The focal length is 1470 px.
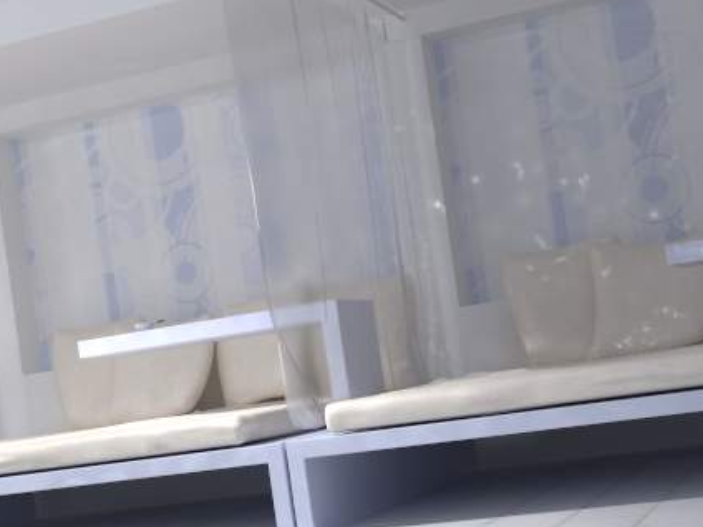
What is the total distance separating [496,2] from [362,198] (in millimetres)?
1279

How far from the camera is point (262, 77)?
4.80m

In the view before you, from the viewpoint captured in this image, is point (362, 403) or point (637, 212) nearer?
point (362, 403)

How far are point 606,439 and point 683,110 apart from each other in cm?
141

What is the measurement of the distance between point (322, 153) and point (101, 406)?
84.9 inches

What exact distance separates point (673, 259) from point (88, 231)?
3289mm

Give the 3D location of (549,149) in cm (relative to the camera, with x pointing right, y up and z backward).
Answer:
(85, 48, -645)

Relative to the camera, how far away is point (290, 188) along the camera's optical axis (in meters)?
4.84

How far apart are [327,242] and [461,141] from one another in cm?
159

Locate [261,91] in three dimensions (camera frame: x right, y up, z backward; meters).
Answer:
(-0.29, 0.54, -4.71)

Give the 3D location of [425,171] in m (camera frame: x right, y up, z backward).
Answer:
(0.31, 0.39, -6.42)

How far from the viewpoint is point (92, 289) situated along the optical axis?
7.16 metres

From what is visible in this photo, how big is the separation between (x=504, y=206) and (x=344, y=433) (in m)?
2.25

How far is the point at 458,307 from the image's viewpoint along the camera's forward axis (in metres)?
6.35

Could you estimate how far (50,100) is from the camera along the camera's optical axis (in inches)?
277

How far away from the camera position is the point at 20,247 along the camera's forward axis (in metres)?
7.23

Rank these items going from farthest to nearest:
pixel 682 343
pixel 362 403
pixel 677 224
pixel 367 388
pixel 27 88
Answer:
pixel 27 88 → pixel 677 224 → pixel 682 343 → pixel 367 388 → pixel 362 403

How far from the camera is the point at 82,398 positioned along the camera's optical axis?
678cm

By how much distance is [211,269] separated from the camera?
696 cm

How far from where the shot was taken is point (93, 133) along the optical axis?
7.18 m

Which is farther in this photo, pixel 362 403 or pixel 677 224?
pixel 677 224

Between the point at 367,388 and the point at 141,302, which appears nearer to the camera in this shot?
the point at 367,388

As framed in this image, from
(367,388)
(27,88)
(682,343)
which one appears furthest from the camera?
(27,88)
